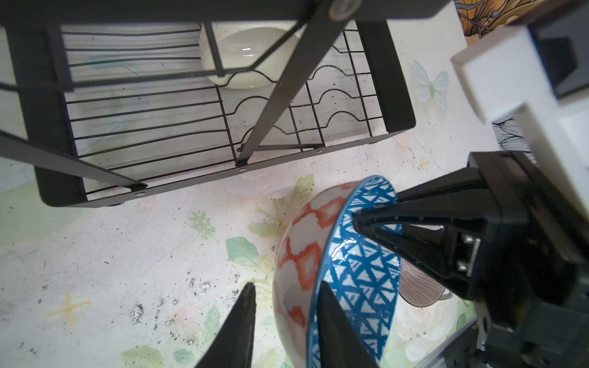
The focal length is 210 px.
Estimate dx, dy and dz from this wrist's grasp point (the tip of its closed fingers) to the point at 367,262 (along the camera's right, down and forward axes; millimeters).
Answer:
(68, 16, 79)

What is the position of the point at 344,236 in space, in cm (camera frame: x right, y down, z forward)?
(4.8, 4.6, 17.3)

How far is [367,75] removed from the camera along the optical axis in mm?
371

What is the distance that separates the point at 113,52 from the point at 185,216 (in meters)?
0.199

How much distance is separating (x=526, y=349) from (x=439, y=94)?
1.492 ft

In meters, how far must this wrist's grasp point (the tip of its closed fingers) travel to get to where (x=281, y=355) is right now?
0.238

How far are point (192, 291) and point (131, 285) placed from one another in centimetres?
6.3

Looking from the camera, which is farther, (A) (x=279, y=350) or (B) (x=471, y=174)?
(A) (x=279, y=350)

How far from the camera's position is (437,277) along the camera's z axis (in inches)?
5.35

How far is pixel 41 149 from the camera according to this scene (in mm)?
76

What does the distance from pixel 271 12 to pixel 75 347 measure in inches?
12.69

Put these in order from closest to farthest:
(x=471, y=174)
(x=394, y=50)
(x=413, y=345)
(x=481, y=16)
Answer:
(x=471, y=174)
(x=394, y=50)
(x=413, y=345)
(x=481, y=16)

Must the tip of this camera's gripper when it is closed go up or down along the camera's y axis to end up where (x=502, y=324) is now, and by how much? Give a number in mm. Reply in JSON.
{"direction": "down", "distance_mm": 19}

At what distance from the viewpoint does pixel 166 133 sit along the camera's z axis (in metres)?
0.252

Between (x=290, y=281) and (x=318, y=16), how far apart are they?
0.093 m

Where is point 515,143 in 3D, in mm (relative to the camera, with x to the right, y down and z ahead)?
(561, -77, 507)

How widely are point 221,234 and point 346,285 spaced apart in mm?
160

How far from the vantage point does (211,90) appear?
0.276 meters

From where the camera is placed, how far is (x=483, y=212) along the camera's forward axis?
0.103m

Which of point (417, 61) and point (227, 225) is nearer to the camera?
point (227, 225)

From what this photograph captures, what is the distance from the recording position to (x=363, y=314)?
16.2cm

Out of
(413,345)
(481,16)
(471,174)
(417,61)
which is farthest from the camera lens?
(481,16)

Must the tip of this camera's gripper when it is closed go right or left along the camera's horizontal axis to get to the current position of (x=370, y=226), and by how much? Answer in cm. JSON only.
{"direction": "right", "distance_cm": 6.3}

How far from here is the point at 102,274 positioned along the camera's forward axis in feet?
0.714

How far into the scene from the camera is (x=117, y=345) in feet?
0.704

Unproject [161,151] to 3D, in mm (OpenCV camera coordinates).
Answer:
(-150, -29, 248)

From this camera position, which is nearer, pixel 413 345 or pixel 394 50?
pixel 394 50
